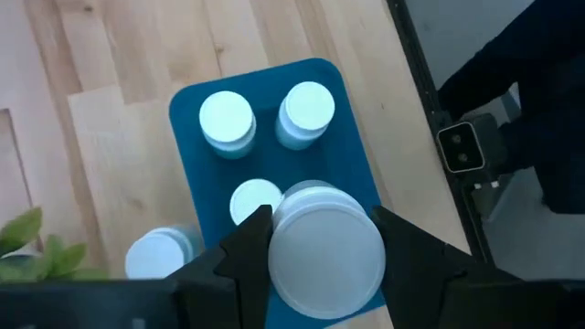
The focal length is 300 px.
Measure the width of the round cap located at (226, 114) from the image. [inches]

about 1.4 in

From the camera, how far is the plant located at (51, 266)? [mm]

about 151 mm

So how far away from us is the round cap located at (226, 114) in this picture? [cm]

about 19.8 cm

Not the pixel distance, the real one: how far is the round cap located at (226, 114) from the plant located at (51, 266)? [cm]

about 12.7 cm

